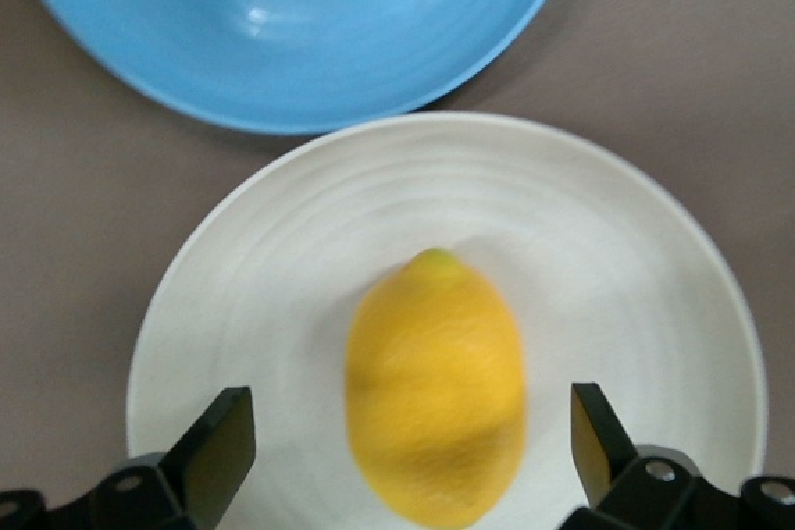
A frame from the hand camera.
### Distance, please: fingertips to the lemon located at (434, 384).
approximately 1 cm

